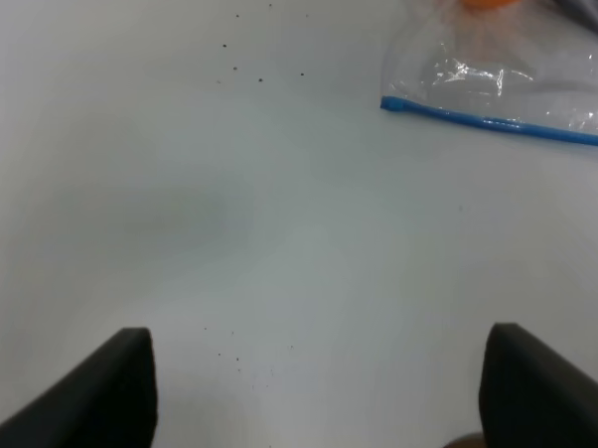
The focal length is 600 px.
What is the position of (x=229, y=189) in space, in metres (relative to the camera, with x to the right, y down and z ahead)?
(-0.049, -0.025, 0.427)

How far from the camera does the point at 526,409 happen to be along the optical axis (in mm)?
103

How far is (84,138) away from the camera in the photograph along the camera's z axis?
0.442m

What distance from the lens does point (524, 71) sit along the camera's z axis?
485 mm

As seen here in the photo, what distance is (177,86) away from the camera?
46.4 cm

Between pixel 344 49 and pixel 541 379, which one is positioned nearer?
pixel 541 379

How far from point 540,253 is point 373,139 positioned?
143mm

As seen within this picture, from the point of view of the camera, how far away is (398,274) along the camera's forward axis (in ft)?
1.330

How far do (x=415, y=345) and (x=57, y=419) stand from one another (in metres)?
0.324

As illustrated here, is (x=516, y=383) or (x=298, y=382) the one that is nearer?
(x=516, y=383)

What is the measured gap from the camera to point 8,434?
0.275 ft

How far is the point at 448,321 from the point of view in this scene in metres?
0.394

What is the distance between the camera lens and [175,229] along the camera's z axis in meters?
0.412

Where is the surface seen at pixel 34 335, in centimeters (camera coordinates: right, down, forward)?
(-16.4, 6.9, 37.9)

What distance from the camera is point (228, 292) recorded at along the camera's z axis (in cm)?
39.5

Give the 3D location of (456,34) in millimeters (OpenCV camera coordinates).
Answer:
(130, -156, 499)

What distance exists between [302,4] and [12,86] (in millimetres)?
236

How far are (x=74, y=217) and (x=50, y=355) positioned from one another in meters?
0.094

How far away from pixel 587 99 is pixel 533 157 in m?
0.077

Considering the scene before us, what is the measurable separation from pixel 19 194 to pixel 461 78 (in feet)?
1.114

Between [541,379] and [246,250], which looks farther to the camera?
[246,250]
